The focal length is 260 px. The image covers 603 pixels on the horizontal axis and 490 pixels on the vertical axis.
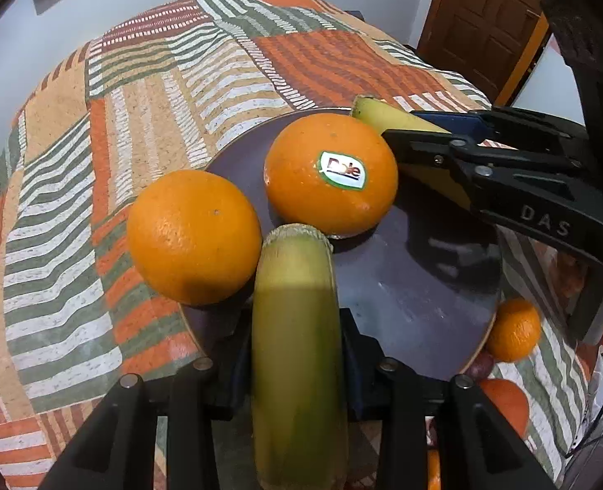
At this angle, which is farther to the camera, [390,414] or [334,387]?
[334,387]

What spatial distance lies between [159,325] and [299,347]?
3.29 inches

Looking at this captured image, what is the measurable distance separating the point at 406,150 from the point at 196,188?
103 mm

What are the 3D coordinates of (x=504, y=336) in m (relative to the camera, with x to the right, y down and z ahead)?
(0.109, 0.048, 0.098)

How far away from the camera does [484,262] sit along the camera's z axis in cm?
12.5

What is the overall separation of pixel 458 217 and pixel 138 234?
0.571 feet

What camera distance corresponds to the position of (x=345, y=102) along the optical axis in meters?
0.189

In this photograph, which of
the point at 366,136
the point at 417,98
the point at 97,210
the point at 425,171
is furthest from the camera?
the point at 417,98

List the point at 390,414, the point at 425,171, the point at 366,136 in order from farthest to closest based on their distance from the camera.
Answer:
the point at 425,171, the point at 366,136, the point at 390,414

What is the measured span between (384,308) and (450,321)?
0.131ft

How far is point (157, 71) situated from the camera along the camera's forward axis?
21.9cm

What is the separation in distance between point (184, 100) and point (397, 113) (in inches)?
8.07

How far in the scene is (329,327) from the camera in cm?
9.0

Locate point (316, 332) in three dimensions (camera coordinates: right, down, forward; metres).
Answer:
(0.006, 0.031, 0.087)

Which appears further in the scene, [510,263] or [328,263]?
[510,263]

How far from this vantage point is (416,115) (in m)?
0.136

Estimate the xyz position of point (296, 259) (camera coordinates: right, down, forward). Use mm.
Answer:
(-2, 6, 102)

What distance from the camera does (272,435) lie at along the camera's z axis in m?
0.068

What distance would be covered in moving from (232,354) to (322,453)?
4.7cm

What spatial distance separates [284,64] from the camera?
0.731 feet

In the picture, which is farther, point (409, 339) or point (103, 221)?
point (103, 221)

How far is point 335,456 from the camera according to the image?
64 millimetres

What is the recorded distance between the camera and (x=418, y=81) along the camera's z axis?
0.216 meters
